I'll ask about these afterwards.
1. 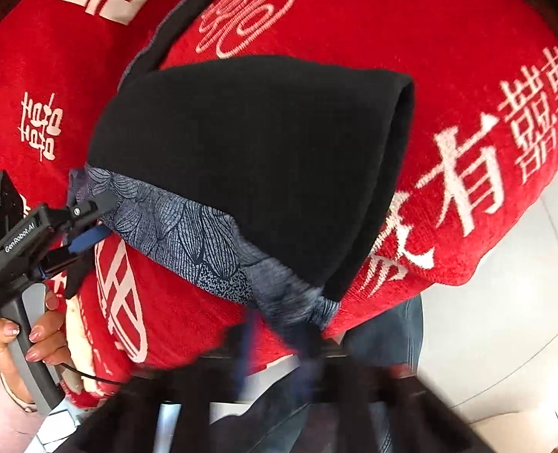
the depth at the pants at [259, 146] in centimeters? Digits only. 11.4
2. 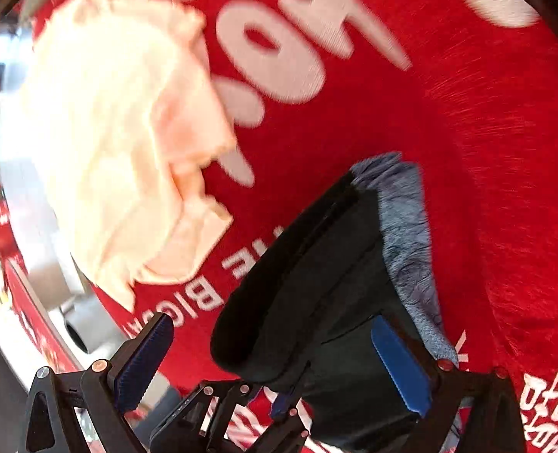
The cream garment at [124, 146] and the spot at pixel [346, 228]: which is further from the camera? cream garment at [124, 146]
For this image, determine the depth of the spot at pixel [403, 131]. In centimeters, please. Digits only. 17.4
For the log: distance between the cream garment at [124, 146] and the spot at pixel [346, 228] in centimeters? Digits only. 22.5
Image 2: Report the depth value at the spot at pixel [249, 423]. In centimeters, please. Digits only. 29.4
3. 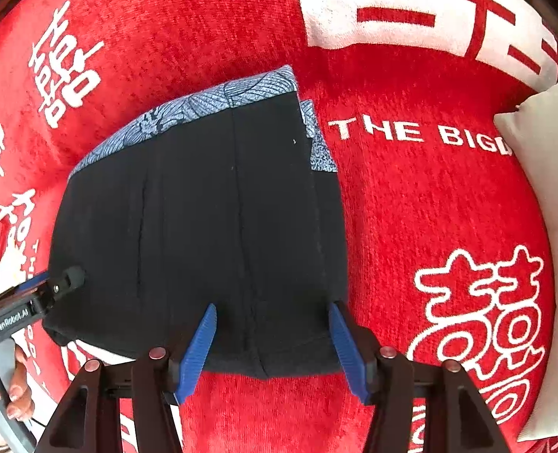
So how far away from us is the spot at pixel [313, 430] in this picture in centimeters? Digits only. 12.9
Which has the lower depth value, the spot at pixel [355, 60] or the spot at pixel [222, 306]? spot at pixel [222, 306]
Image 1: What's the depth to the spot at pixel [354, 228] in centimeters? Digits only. 10.2
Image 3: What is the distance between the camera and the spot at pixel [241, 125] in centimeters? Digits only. 14.6
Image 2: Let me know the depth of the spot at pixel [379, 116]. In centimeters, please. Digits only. 17.4
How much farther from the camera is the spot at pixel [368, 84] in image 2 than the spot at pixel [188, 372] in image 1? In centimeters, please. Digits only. 9.8
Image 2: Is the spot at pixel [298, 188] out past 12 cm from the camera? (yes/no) Yes.
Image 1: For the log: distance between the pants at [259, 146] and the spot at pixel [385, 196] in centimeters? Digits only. 6.5
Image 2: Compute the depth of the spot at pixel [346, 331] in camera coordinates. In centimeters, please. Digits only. 20.7
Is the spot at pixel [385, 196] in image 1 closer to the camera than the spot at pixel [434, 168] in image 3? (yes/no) Yes.
